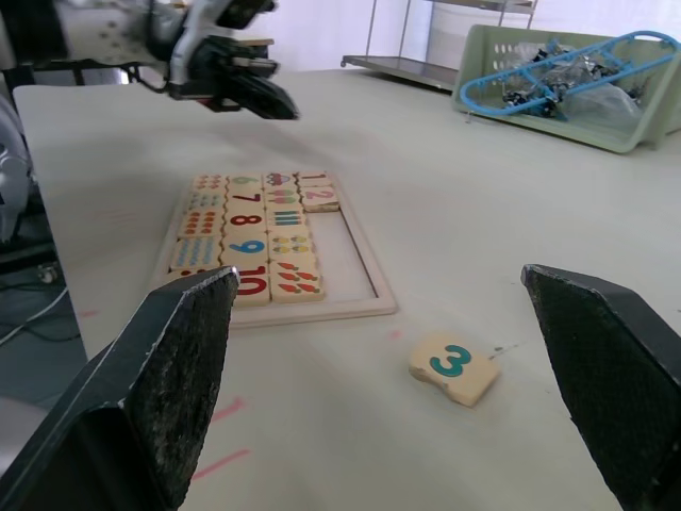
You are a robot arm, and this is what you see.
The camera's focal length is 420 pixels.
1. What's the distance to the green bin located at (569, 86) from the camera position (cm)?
Close to 56 cm.
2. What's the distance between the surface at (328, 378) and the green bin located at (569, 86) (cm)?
About 57 cm.
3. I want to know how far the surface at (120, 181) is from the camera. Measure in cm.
It's about 36 cm away.
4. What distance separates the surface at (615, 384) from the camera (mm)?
Roughly 68 mm from the viewpoint.
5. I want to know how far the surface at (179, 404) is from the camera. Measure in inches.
3 in or so.
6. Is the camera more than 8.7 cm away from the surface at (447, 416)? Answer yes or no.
yes
